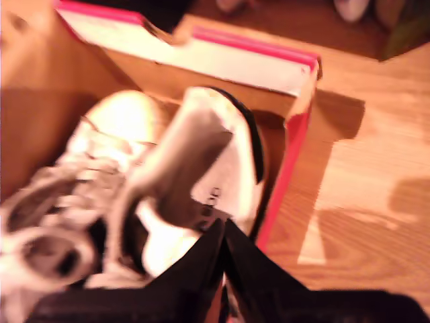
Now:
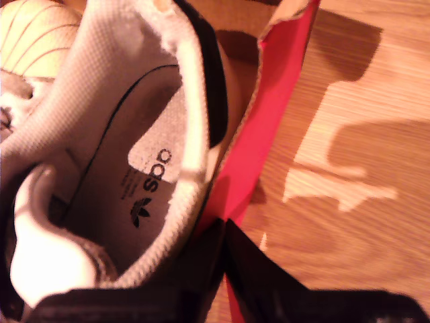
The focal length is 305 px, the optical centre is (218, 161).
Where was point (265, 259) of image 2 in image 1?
on the gripper
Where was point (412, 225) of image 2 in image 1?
[395, 239]
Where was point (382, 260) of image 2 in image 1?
[374, 264]
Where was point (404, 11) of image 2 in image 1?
[383, 88]
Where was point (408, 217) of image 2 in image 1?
[391, 233]
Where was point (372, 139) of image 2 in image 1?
[363, 177]
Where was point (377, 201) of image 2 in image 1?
[368, 221]
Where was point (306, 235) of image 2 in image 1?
[317, 246]
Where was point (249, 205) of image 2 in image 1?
[274, 224]
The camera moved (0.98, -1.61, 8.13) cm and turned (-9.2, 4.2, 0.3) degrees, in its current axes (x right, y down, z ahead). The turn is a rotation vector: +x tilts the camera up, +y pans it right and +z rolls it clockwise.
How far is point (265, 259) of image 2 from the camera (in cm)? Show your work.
Same point in image 1: it moves with the camera, so can't triangulate
Estimated depth ~ 9.4 cm
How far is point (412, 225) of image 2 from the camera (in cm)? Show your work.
Same point in image 1: (395, 239)
Lens distortion: small
Corrected for the turn = (395, 239) rotated by (9.2, -4.2, -0.3) degrees = (362, 186)
Disparity in x = 362 - 412 = -50 px
Pixels from centre = 362 - 218 = 144 px
Depth = (focal length * move right - pixels from centre * move ahead) / disparity = (305 * 0.98 - 144 * 8.13) / (-50) = (298.9 - 1170.72) / (-50) = -871.82 / (-50) = 17.4 cm
